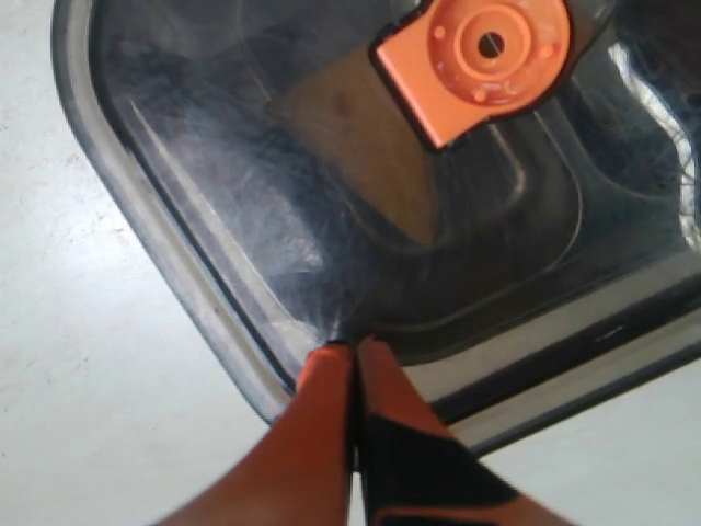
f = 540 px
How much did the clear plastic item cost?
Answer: Can't tell from the photo.
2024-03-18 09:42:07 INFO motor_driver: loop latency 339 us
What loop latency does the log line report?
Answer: The log line reports a loop latency of 339 us.
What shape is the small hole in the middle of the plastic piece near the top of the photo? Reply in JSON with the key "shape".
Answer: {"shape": "round"}
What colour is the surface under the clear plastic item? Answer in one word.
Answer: White
I want to know how far the spot at <489, 54> is from the camera. In metres, please.
Answer: Close to 0.106 m.
So how far away from us is pixel <551, 437> in this picture (metres)?
Answer: 0.215 m or so.
At what distance from the camera does pixel <194, 482> appear (metres)?
Answer: The camera is 0.259 m from pixel <194, 482>.
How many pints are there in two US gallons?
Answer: 16 pints
Which is more close to camera, pixel <415, 66> or pixel <80, 223>?
Answer: The closer one is pixel <415, 66>.
